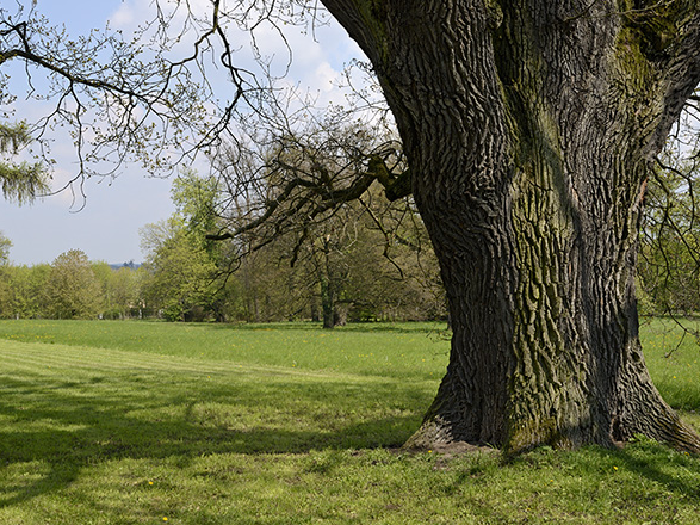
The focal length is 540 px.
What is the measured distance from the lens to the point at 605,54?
4.85 m

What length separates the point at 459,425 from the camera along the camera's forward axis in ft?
16.6

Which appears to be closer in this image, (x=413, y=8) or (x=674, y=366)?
(x=413, y=8)

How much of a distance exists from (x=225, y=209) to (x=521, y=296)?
3956 mm

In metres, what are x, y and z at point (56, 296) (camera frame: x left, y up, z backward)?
(28.71, -3.33, -53.35)

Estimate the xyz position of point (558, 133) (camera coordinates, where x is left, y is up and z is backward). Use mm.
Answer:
(-1855, 1150, -4816)

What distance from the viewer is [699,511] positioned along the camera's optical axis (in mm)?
3600

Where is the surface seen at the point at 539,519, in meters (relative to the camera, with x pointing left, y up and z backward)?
(-1.26, -1.71, -3.60)

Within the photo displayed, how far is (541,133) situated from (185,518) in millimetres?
4219

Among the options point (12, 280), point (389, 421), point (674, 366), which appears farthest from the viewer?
point (12, 280)

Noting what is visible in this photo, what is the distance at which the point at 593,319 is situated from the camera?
187 inches

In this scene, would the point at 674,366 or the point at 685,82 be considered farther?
the point at 674,366

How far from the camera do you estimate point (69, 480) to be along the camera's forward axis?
15.7 feet

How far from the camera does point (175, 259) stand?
4613cm

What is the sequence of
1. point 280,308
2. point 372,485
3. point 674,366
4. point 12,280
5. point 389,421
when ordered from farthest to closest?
point 12,280, point 280,308, point 674,366, point 389,421, point 372,485

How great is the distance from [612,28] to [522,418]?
355 centimetres

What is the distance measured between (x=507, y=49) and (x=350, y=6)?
4.83ft

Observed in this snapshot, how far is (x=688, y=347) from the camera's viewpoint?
56.7ft

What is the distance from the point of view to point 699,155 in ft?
23.9

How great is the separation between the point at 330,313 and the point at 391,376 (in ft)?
60.5

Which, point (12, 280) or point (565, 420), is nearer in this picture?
point (565, 420)

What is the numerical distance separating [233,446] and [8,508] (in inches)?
88.8

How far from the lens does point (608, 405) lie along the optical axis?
188 inches
